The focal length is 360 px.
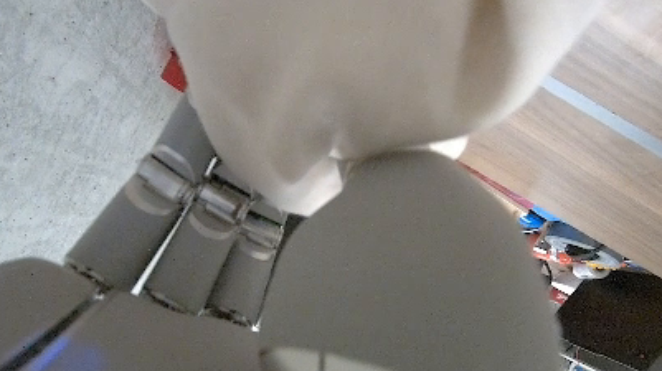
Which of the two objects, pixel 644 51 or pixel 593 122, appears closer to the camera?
pixel 644 51

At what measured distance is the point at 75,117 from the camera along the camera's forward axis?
2.027 ft

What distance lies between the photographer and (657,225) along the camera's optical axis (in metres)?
0.508

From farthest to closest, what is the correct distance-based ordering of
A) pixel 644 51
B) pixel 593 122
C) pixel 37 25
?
pixel 37 25, pixel 593 122, pixel 644 51

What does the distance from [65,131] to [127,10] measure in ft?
0.749

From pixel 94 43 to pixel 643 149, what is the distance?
73.9 cm

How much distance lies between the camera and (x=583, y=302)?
1013 mm

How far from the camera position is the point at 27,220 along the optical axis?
586 millimetres

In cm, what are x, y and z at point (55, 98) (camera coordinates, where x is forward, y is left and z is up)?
(54.7, 43.5, 12.8)

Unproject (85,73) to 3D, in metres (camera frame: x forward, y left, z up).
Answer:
(0.600, 0.419, 0.176)

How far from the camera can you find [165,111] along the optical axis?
40.26 inches

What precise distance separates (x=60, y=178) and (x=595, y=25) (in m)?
0.775

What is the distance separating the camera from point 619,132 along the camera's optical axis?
379 mm

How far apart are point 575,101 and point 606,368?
2170 millimetres

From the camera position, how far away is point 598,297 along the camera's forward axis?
0.985 meters

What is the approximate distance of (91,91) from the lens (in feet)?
2.083

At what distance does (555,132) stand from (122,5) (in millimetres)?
676

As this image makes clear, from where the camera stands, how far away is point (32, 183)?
563 mm

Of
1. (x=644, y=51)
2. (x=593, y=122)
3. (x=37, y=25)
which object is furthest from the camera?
(x=37, y=25)

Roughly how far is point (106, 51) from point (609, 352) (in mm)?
1171

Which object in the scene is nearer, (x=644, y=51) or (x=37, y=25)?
(x=644, y=51)

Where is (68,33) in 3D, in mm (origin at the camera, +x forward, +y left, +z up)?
(527, 389, 207)
